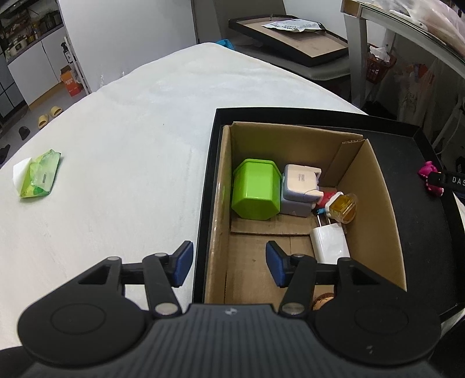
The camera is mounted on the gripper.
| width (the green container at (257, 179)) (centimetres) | 4.9 |
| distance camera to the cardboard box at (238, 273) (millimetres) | 217 |
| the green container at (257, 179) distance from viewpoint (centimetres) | 21.8 |
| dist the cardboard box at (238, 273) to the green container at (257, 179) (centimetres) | 10.1 |
